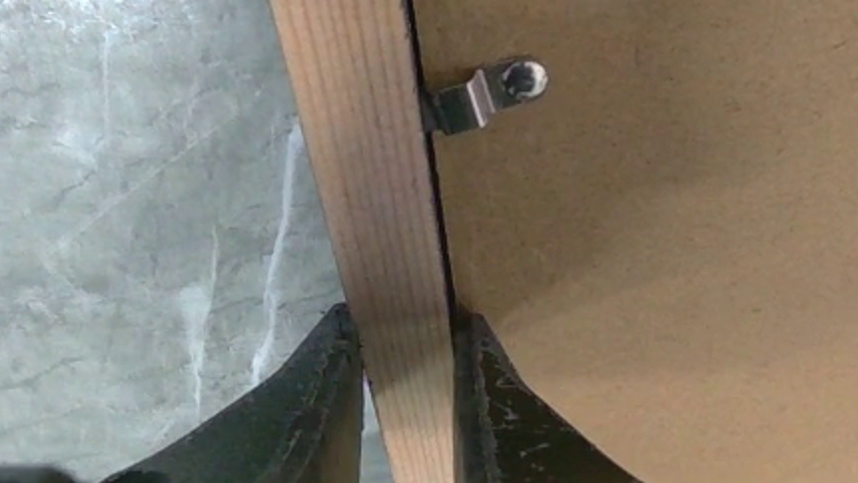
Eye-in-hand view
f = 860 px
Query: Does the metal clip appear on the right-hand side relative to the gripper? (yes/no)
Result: yes
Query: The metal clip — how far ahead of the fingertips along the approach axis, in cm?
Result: 1.2
